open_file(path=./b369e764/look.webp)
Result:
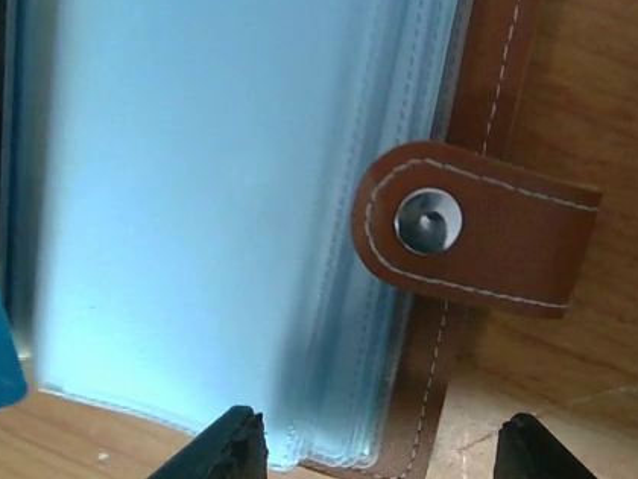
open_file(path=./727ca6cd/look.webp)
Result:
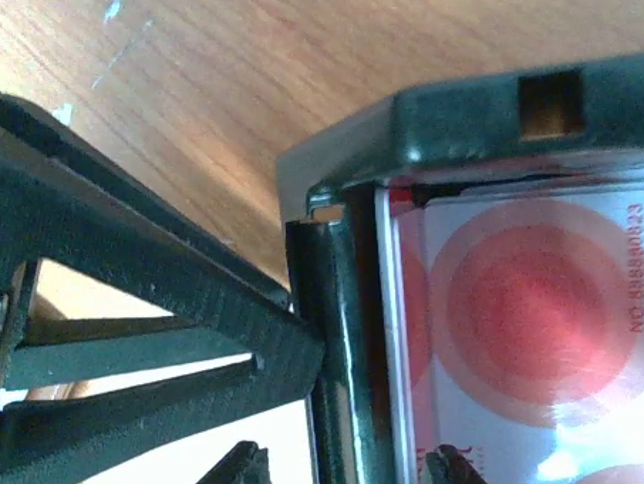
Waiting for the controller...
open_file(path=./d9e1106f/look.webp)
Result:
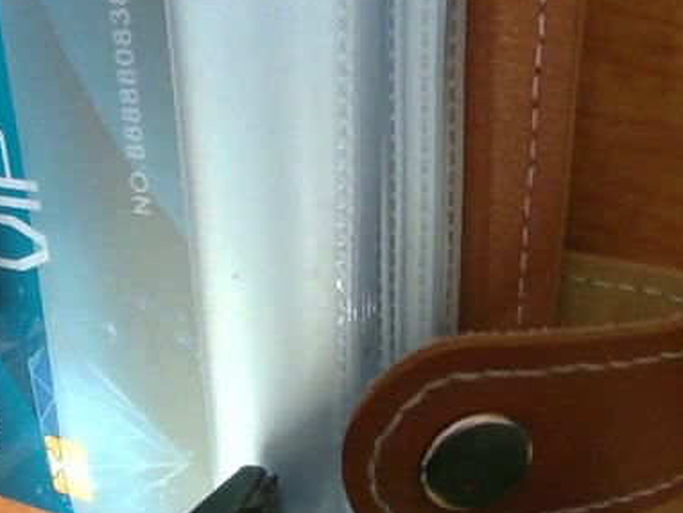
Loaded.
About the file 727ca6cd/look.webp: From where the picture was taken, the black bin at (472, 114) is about 2.5 inches away.
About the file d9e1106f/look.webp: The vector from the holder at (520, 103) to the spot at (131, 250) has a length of 2.0 inches.
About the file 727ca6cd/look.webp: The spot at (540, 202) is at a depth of 4.9 inches.
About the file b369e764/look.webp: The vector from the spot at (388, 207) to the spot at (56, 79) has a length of 2.5 inches.
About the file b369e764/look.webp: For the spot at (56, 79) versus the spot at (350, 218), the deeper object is the spot at (56, 79).
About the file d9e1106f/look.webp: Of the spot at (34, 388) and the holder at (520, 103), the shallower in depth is the holder at (520, 103).
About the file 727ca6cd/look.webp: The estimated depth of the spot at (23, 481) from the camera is 3.6 inches.
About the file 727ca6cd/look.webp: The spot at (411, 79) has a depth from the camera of 5.6 inches.
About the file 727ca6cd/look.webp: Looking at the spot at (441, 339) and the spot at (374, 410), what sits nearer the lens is the spot at (374, 410).
